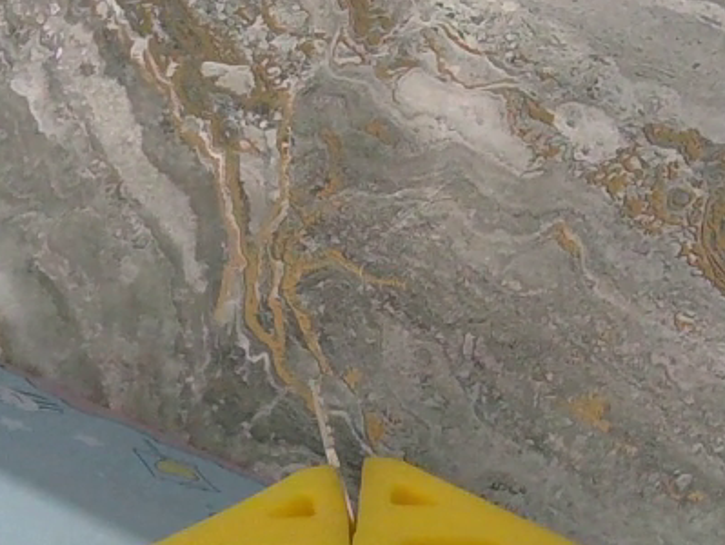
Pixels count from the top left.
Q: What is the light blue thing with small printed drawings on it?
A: Possibly a patterned cloth or mat
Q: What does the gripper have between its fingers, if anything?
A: A thin, pale strip with small notches
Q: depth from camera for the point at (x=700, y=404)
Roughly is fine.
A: roughly 6 inches
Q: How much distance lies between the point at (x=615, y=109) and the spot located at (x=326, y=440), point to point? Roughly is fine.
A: roughly 4 inches
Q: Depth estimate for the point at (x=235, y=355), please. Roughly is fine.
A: roughly 7 inches
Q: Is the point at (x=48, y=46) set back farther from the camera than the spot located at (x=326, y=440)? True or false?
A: true
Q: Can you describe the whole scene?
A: Two yellow gripper fingers reach in from the bottom edge over a grey, marble-like surface with white and golden-brown veins. A thin, pale, notched strip sticks out from between the fingertips. A light blue printed material covers the lower left corner.
